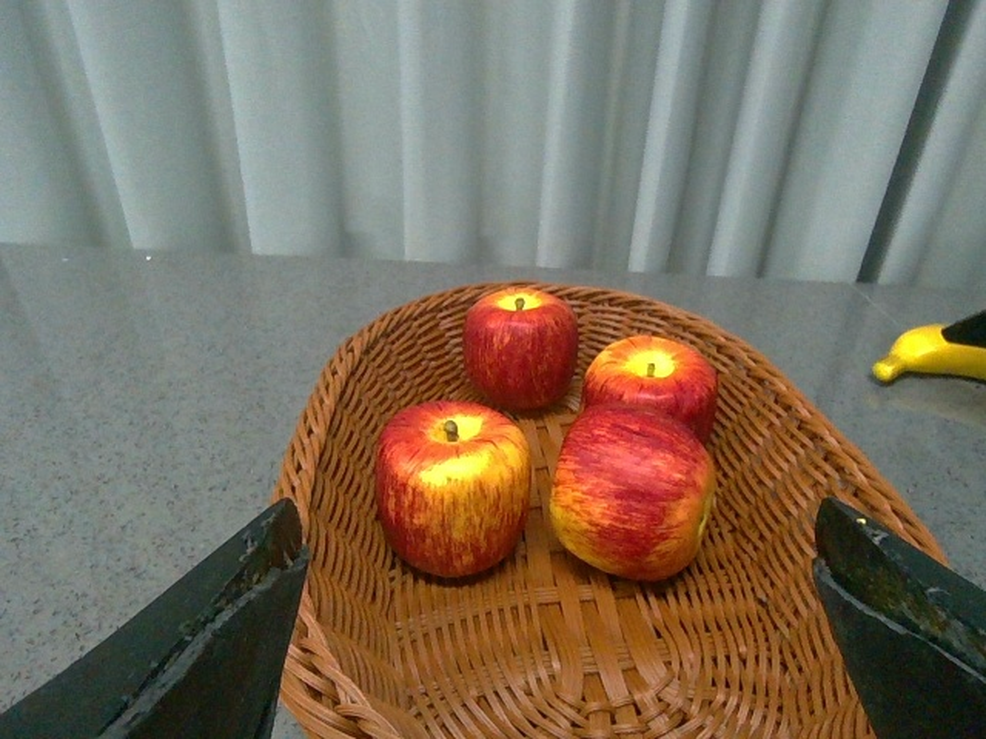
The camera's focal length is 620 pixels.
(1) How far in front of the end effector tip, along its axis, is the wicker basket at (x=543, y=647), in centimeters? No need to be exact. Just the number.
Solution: 8
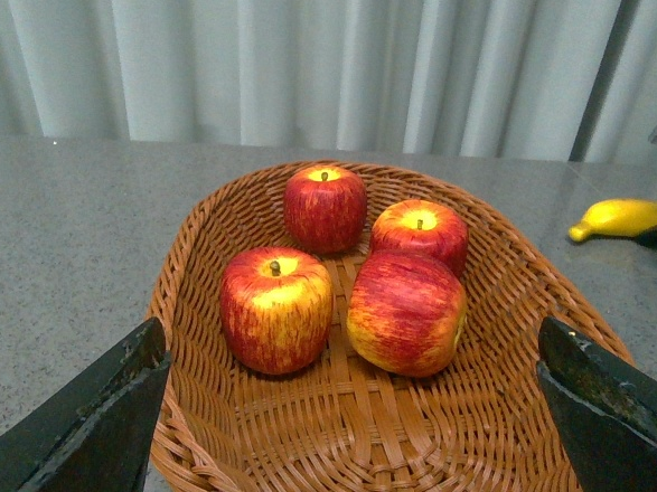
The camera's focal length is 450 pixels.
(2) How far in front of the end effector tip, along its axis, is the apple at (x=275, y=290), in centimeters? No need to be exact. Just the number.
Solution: 11
